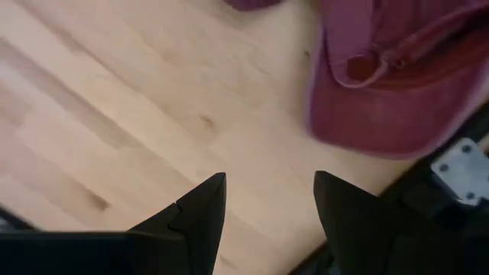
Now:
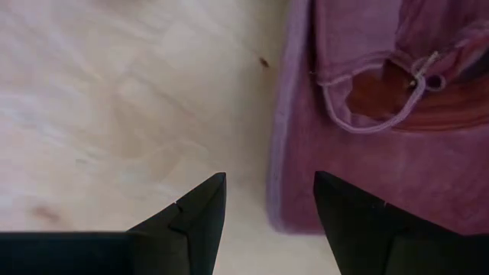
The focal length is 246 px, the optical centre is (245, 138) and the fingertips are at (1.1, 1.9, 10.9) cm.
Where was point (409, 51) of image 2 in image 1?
[381, 45]
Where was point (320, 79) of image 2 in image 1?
[329, 61]
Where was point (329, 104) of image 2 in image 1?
[334, 73]
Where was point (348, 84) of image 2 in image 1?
[345, 63]
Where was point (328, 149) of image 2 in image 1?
[337, 95]
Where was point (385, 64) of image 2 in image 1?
[370, 52]
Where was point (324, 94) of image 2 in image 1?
[331, 69]
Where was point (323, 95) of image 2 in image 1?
[331, 69]
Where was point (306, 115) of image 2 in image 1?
[325, 79]
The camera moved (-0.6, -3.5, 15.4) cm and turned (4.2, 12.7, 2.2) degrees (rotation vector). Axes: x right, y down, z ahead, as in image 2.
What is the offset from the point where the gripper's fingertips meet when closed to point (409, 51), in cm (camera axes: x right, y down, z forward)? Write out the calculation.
Match in image 1: (381, 45)
Lens distortion: small
Corrected for the turn = (381, 45) rotated by (-4.2, -12.7, -2.2) degrees = (312, 69)
Disparity in x = 312 - 409 = -97 px
Pixels from centre = 312 - 245 = 67 px
Depth = (focal length * move right - pixels from centre * move ahead) / disparity = (246 * (-0.6) - 67 * 15.4) / (-97) = (-147.6 - 1031.8) / (-97) = -1179.4 / (-97) = 12.2 cm
Right of the camera: about 8.3 cm
Down from the camera: about -4.4 cm
Offset = (right, down, depth) - fingertips = (8.3, -4.4, 12.2) - (1.1, 1.9, 10.9) = (7.2, -6.3, 1.3) cm
If I closed now, would that point be between the fingertips? no
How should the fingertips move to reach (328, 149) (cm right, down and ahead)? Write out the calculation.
Match in image 1: (337, 95)
Lens distortion: small
Corrected for the turn = (337, 95) rotated by (-4.2, -12.7, -2.2) degrees = (277, 113)
Disparity in x = 277 - 328 = -51 px
Pixels from centre = 277 - 245 = 32 px
Depth = (focal length * move right - pixels from centre * move ahead) / disparity = (246 * (-0.6) - 32 * 15.4) / (-51) = (-147.6 - 492.8) / (-51) = -640.4 / (-51) = 12.6 cm
Right of the camera = (x - centre x) * depth / focal length = (328 - 245) * 12.6 / 246 = 4.3 cm
Down from the camera = (y - centre y) * depth / focal length = (149 - 138) * 12.6 / 246 = 0.6 cm
Offset = (right, down, depth) - fingertips = (4.3, 0.6, 12.6) - (1.1, 1.9, 10.9) = (3.2, -1.3, 1.7) cm
If I closed now, would that point be between the fingertips? no
